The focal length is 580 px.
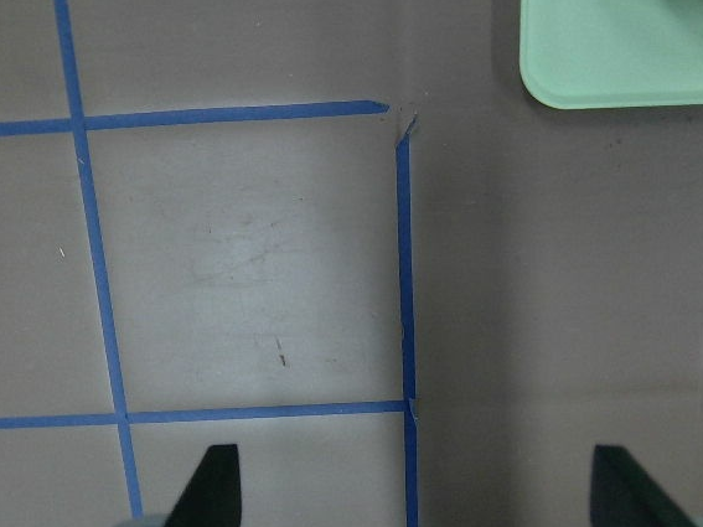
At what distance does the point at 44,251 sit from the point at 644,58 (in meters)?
0.477

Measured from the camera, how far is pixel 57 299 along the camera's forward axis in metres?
0.467

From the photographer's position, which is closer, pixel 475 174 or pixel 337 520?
pixel 475 174

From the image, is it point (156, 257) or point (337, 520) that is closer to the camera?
point (156, 257)

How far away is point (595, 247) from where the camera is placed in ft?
1.476

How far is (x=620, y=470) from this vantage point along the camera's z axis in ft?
0.392

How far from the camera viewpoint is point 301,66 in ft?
1.397

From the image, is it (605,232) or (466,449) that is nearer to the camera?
(605,232)

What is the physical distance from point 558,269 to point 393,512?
9.93 inches

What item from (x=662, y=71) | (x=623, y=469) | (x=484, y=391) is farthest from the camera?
(x=484, y=391)

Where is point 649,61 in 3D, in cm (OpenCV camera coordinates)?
(21.7, -14.8, 42.0)

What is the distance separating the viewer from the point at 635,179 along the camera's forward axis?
438 millimetres

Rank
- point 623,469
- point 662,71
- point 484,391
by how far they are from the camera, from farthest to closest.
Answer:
1. point 484,391
2. point 662,71
3. point 623,469

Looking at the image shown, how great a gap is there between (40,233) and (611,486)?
1.488 feet

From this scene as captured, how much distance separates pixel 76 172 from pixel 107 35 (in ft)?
0.340

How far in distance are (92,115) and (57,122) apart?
0.027 m

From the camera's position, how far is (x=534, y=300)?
460 mm

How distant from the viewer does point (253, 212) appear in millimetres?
449

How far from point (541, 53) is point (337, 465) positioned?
1.199 feet

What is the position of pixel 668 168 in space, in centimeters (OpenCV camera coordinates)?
(24.1, -7.3, 43.6)

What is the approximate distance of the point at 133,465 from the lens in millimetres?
497

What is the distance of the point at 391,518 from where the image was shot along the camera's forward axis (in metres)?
0.503

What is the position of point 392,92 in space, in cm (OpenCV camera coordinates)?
(3.0, -12.6, 42.9)
